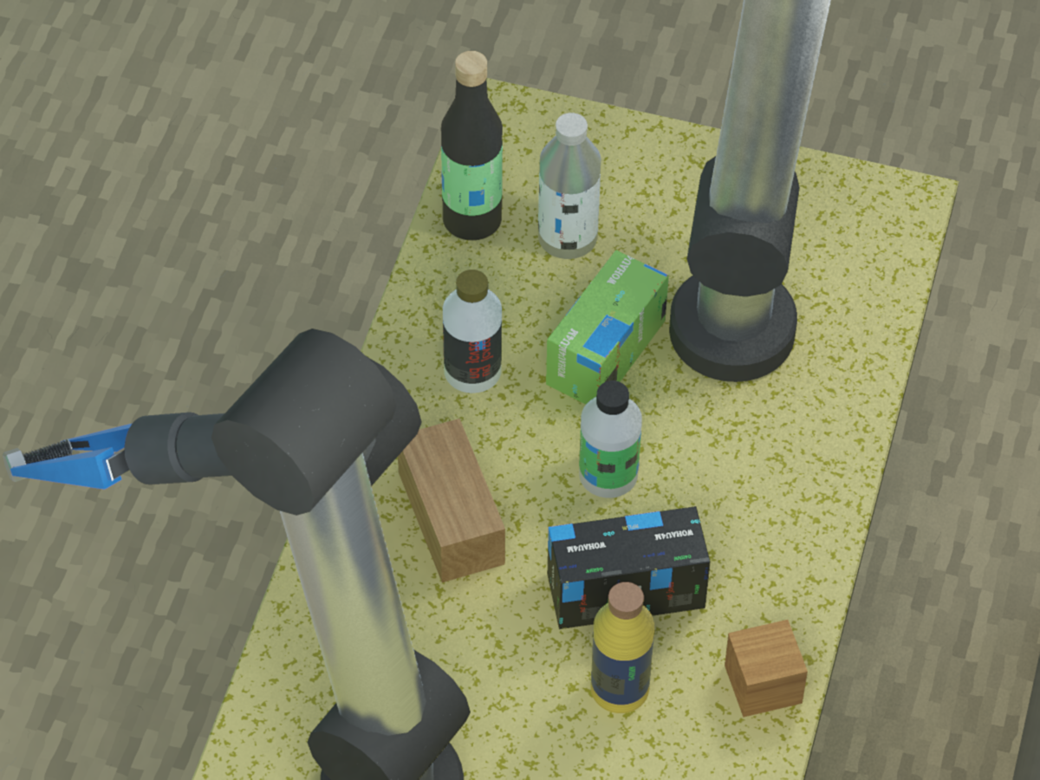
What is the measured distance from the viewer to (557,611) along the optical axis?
279.8cm

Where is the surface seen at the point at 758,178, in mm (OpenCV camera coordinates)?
(215, -190, 2763)

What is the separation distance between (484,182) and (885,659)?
945mm

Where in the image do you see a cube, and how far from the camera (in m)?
(765, 668), 2.722 m

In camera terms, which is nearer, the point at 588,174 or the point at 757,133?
the point at 757,133

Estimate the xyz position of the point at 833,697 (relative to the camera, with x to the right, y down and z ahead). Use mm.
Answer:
(368, 361, 3610)

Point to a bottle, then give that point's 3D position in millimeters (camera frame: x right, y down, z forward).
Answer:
[568,191], at (47, -193, 2979)

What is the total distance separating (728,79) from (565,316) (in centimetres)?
132.3

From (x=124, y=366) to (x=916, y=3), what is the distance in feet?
4.028

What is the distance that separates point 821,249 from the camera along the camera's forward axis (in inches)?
121.04

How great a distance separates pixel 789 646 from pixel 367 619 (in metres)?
0.469

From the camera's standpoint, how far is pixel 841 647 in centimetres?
365.0

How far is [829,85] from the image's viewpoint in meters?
4.175

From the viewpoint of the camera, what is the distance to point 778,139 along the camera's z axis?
272.1 centimetres

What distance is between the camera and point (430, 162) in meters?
4.089

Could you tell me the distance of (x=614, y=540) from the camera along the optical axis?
277.2 cm

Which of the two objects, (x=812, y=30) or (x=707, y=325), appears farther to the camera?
(x=707, y=325)

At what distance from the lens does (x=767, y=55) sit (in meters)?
2.633

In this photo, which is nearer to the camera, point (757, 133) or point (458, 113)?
point (757, 133)
